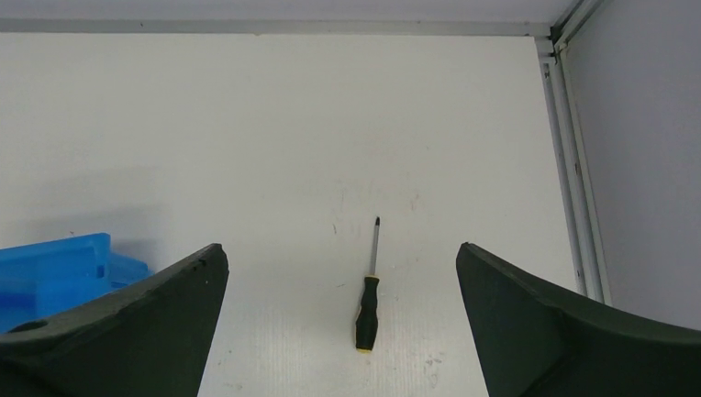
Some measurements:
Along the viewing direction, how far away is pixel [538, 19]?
About 586 mm.
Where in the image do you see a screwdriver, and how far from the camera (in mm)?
[368, 292], 451 mm
